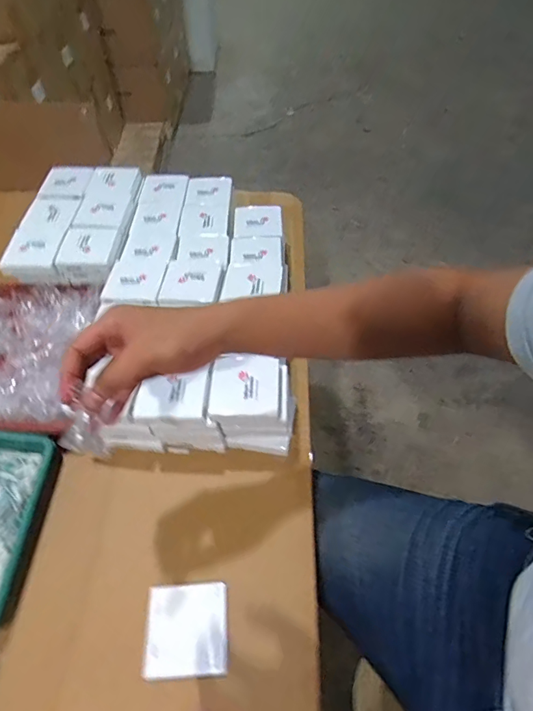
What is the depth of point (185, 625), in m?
0.482
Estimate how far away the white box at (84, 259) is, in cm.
73.6
